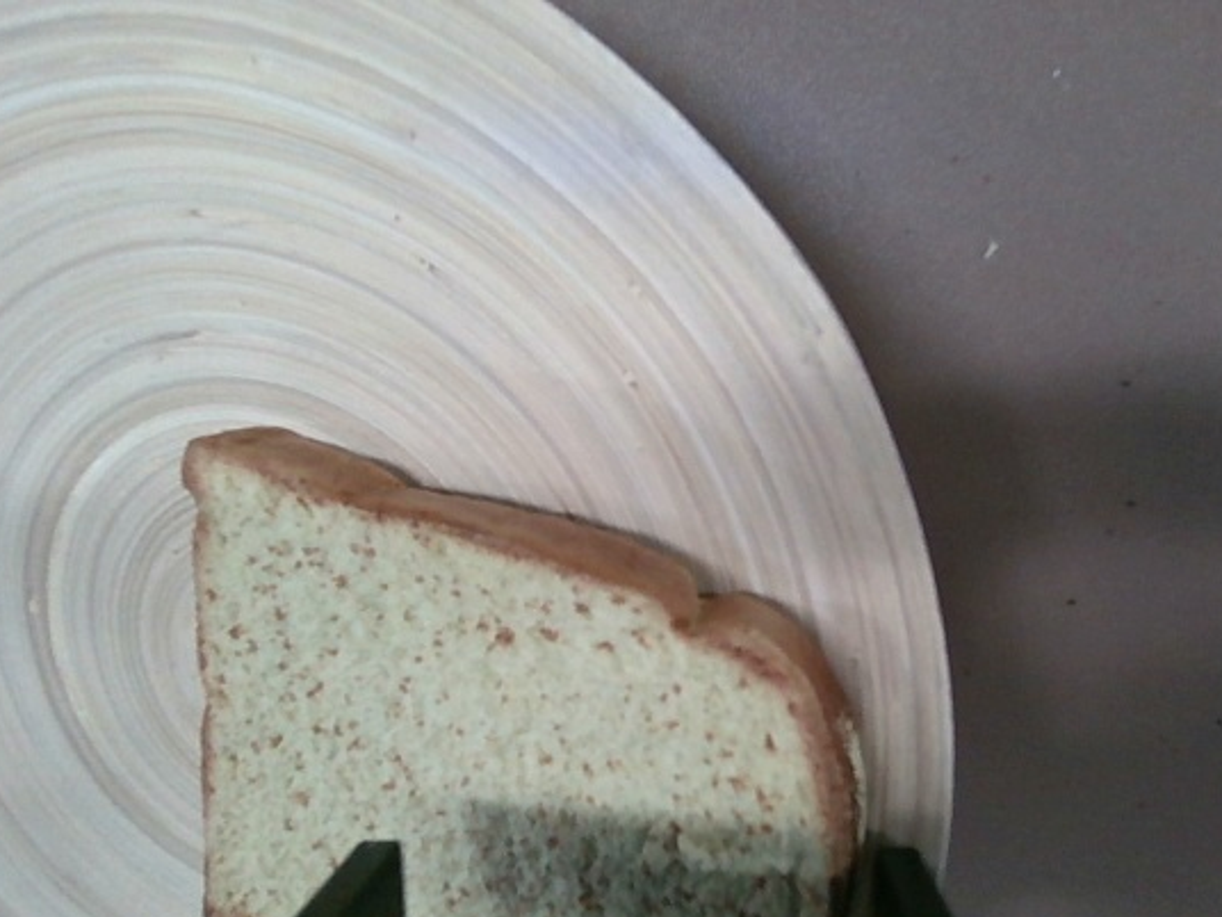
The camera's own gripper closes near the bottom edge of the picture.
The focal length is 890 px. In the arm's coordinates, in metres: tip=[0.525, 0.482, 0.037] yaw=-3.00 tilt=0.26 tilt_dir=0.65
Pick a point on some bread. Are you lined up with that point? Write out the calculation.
Bread: at (603, 753)
Going straight down, the gripper lands at: (645, 872)
Error right in the picture: about -0.004 m
Error up in the picture: about 0.027 m
Picture right, in the arm's axes = (cos(yaw), sin(yaw)) = (cos(-3.00), sin(-3.00)) = (-0.990, -0.141)
Picture up, in the arm's axes = (-sin(yaw), cos(yaw)) = (0.141, -0.990)
Move = error right * picture right + error up * picture up = -0.004 * (-0.990, -0.141) + 0.027 * (0.141, -0.990) = (0.008, -0.026) m
Target = tip + move = (0.525, 0.482) + (0.008, -0.026) = (0.533, 0.456) m
Distance to move = sqrt(0.008^2 + (-0.026)^2) = 0.027 m
Lined up (within 0.02 m)? 0.027 >= 0.02, so no
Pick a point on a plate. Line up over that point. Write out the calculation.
Plate: at (411, 233)
Going straight down, the gripper lands at: (645, 872)
Error right in the picture: about -0.043 m
Error up in the picture: about 0.114 m
Picture right, in the arm's axes = (cos(yaw), sin(yaw)) = (cos(-3.00), sin(-3.00)) = (-0.990, -0.141)
Picture up, in the arm's axes = (-sin(yaw), cos(yaw)) = (0.141, -0.990)
Move = error right * picture right + error up * picture up = -0.043 * (-0.990, -0.141) + 0.114 * (0.141, -0.990) = (0.059, -0.107) m
Target = tip + move = (0.525, 0.482) + (0.059, -0.107) = (0.584, 0.375) m
Distance to move = sqrt(0.059^2 + (-0.107)^2) = 0.122 m
Lined up to begin with (within 0.02 m)? 0.122 >= 0.02, so no
